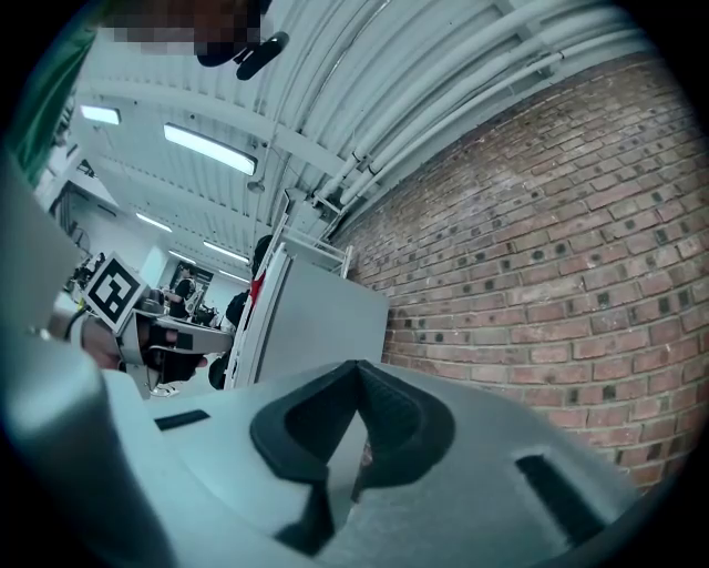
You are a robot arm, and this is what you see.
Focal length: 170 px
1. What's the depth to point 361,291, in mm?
717 mm
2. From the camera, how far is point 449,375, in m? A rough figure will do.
0.49 m
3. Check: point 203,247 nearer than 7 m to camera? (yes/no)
Yes
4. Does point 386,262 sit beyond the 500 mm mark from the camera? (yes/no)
Yes
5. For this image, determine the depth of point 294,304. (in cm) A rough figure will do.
54 cm
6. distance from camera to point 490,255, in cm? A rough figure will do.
52 cm
